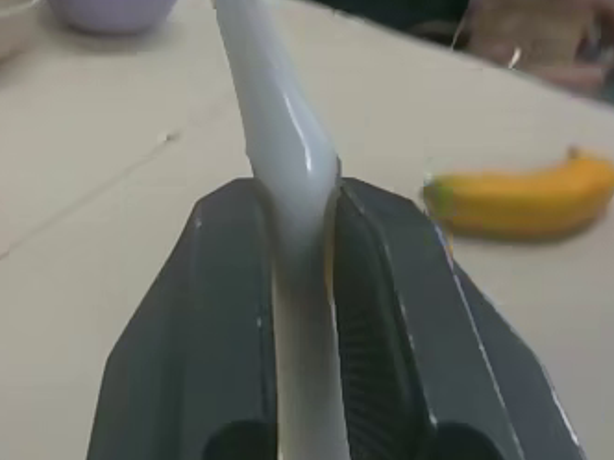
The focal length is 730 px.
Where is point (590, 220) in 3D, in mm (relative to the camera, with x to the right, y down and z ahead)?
(192, -7, 515)

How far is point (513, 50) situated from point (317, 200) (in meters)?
0.886

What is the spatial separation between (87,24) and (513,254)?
38.0 centimetres

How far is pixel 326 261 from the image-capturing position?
9.6 cm

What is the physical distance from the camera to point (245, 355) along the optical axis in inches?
2.53

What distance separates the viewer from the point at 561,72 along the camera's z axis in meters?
0.884

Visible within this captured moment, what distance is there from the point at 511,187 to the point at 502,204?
14 millimetres

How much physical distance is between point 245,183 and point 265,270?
0.067ft

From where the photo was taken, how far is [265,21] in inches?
4.39

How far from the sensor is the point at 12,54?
0.535 meters

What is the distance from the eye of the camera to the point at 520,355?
69mm

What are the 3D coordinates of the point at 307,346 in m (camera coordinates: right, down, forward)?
(0.000, 0.015, 0.098)

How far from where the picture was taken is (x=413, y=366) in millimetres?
65

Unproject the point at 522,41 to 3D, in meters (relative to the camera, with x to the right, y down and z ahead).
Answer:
(0.268, -0.237, 0.916)

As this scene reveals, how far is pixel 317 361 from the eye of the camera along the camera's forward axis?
9.8 centimetres

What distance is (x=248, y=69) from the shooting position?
10.6cm
